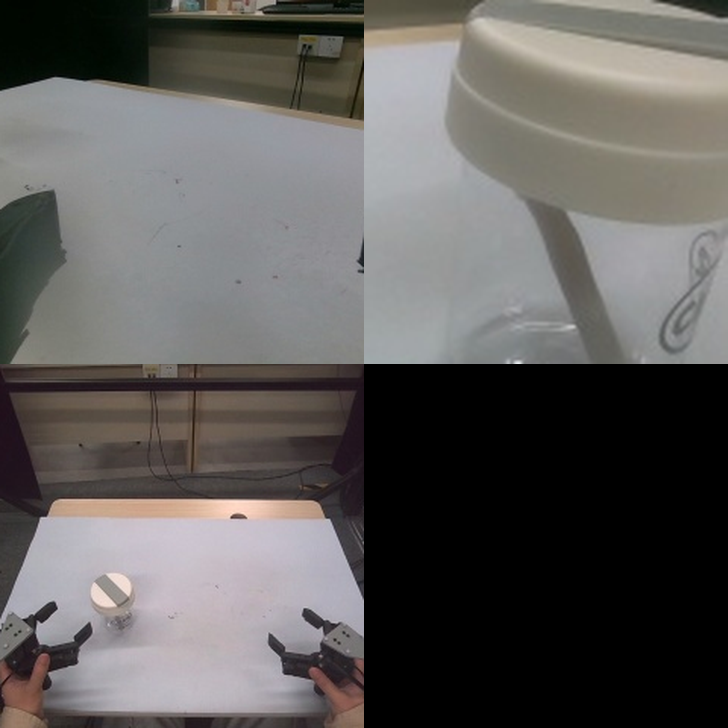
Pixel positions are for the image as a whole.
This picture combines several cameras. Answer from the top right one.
[INFO] the cream lid at 616,100 distance to camera: 5.1 in
[INFO] point 523,117 depth estimate: 5.4 in
[INFO] far object point 642,183 vs point 487,359: point 487,359
[INFO] point 690,222 depth from viewpoint: 5.7 in
[INFO] camera range to point 625,356: 6.7 in
[INFO] spatial distance point 443,85 to the cream lid at 616,100: 12.1 in
[INFO] point 633,242 depth from viewpoint: 5.9 in
[INFO] distance from camera to point 443,85: 16.6 in
